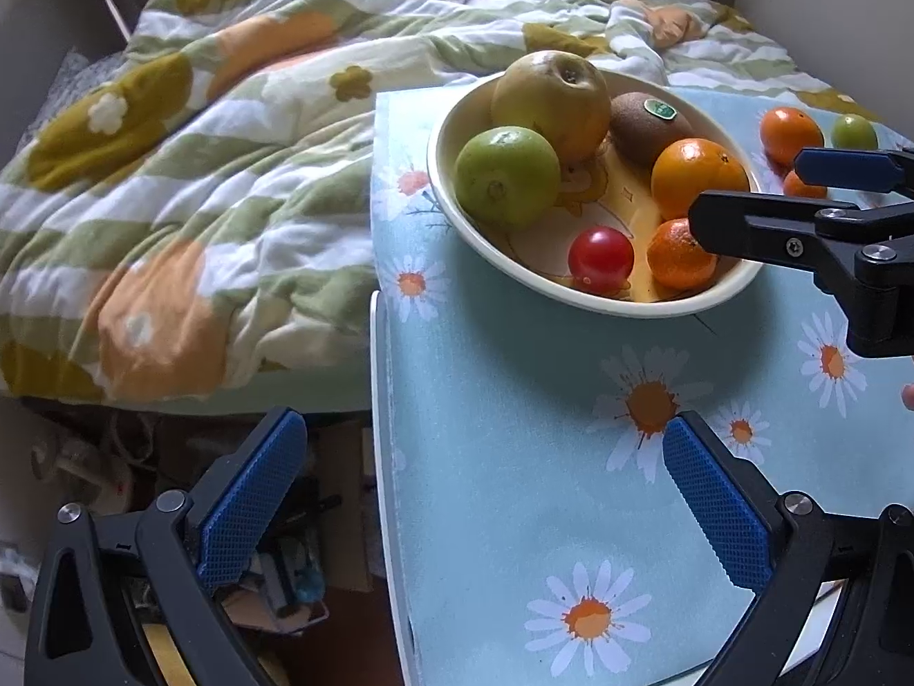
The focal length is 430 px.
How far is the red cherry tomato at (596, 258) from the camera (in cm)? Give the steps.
Physical size ≈ 3.1 cm
Endpoints: (569, 250), (632, 269)
Size in pixels = √((632 − 569)² + (269 − 250)²) = 66 px
Depth = focal length × physical size ÷ size in pixels = 430 × 3.1 ÷ 66 = 20.2 cm
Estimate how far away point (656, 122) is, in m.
0.229
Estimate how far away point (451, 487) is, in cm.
16.1
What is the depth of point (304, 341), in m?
0.399
